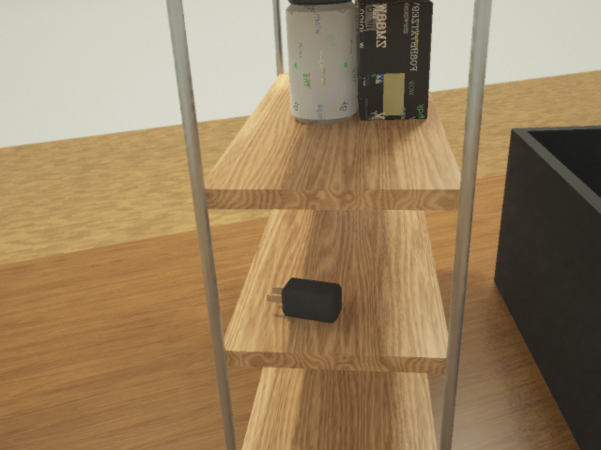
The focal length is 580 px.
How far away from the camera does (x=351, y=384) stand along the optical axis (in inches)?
24.11

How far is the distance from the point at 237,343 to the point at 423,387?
0.239 metres

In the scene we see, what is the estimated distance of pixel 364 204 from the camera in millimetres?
388

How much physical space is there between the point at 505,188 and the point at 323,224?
0.260m

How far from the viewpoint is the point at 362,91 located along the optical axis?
0.521 m

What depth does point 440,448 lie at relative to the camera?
18.53 inches

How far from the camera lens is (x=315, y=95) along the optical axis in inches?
20.12

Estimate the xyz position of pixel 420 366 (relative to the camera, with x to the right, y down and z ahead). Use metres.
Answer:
(0.091, 0.107, 0.441)

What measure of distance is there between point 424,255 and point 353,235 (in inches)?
3.28

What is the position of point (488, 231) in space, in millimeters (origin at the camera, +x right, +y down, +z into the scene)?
(309, 10, 953)

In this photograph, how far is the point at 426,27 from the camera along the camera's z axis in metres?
0.494

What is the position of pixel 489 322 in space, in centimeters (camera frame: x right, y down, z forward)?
(23.7, 12.2, 72.7)

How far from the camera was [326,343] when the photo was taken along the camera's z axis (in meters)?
0.457

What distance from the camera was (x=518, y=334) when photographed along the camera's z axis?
70.2 centimetres

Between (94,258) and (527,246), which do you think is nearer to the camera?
(527,246)

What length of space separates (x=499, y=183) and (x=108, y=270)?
0.741m

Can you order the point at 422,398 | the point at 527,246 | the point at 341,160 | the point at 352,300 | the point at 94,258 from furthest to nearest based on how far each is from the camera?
the point at 94,258 → the point at 527,246 → the point at 422,398 → the point at 352,300 → the point at 341,160

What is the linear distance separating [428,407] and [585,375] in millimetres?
147

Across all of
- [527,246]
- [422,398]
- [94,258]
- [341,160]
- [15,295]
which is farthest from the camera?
[94,258]

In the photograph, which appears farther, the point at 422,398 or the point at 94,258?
the point at 94,258

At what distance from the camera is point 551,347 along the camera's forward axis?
605 millimetres

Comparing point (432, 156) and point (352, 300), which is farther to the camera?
point (352, 300)

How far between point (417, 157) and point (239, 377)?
348 mm
